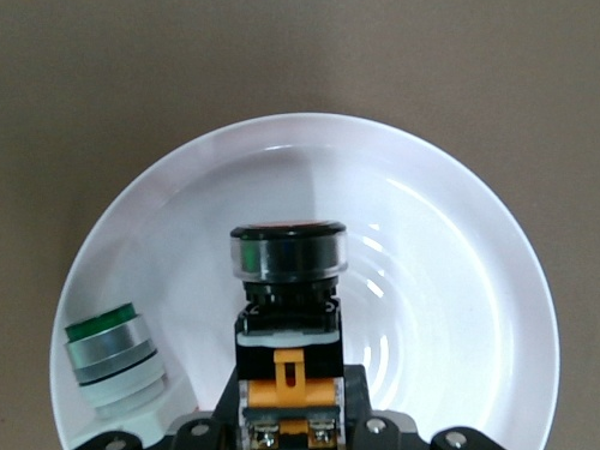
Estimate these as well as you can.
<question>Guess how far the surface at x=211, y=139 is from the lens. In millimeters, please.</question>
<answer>168 millimeters</answer>
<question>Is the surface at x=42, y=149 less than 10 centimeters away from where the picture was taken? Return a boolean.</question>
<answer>false</answer>
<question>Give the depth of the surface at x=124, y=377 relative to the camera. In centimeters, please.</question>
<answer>15.9 centimeters</answer>
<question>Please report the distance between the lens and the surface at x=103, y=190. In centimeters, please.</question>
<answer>18.6 centimeters</answer>
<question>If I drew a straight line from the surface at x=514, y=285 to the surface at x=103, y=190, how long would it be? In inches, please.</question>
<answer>6.4 inches</answer>
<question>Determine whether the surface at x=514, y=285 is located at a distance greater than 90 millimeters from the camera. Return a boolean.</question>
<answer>true</answer>
